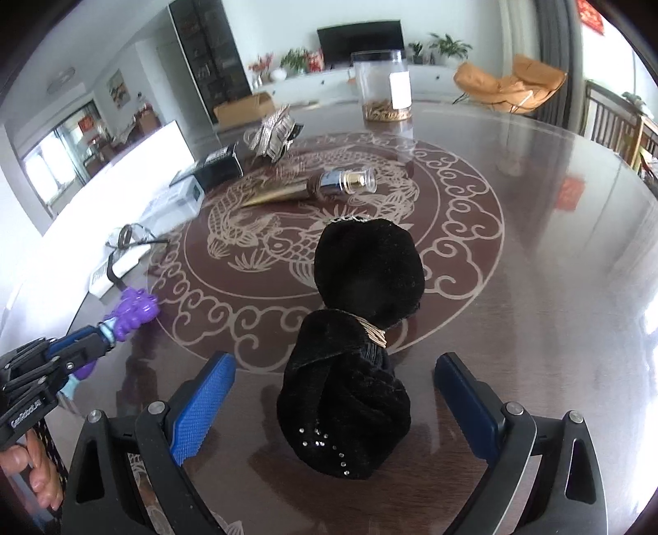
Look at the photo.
the spot at <313, 416> camera range = 81mm
the spot at <366, 205> depth (from camera) = 201mm
the spot at <238, 353> z-depth = 141mm
direct distance the spot at <347, 137>–the spot at <366, 205> = 171mm
range to the spot at <223, 456> = 103mm
deeper of the spot at <395, 408> and the spot at <406, 356> = the spot at <406, 356>
